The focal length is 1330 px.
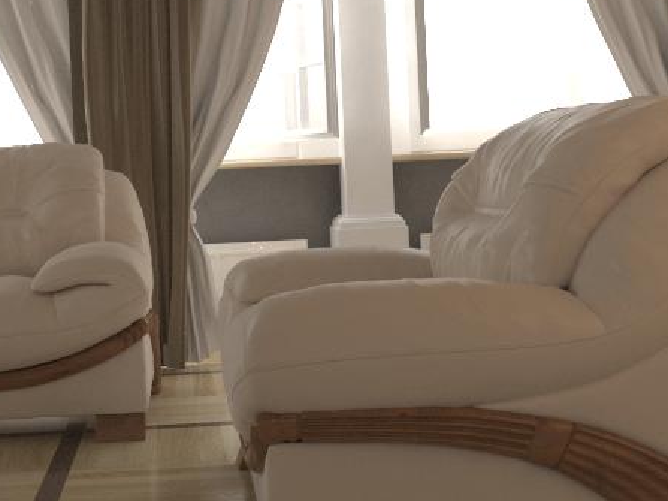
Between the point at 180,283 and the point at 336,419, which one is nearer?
the point at 336,419

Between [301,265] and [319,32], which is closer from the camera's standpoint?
[301,265]

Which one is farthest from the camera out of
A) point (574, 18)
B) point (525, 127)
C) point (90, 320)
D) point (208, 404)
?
point (574, 18)

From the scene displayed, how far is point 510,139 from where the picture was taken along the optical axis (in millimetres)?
3157

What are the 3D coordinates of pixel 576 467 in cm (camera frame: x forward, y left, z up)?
(241, -43, -38)

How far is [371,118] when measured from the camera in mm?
5630

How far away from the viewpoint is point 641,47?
5370 millimetres

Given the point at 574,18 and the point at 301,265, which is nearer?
the point at 301,265

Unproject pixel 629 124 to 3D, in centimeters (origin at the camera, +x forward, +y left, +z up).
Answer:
(258, -57, 24)

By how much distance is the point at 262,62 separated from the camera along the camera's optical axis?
206 inches

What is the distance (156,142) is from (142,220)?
644 mm

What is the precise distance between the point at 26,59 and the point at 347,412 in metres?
3.22

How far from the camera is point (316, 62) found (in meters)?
5.51

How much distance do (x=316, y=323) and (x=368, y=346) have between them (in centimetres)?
10

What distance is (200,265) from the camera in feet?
17.1

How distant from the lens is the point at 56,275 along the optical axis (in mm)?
3833

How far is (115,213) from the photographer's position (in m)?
4.50

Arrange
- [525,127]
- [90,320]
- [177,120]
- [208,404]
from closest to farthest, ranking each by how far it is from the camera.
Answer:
[525,127] → [90,320] → [208,404] → [177,120]

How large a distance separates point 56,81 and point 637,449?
10.8 ft

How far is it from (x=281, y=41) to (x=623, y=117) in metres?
3.55

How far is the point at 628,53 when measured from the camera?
17.6 feet

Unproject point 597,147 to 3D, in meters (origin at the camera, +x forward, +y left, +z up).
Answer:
(2.57, -0.50, 0.20)

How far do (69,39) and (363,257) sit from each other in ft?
7.13
